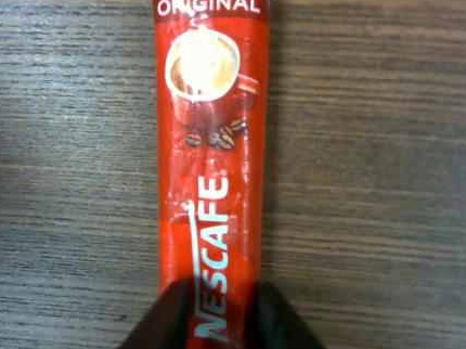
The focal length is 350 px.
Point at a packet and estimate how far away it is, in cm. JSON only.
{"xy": [210, 7], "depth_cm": 8.2}
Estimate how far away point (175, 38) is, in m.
0.084
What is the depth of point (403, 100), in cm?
9.1
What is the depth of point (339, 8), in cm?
9.0
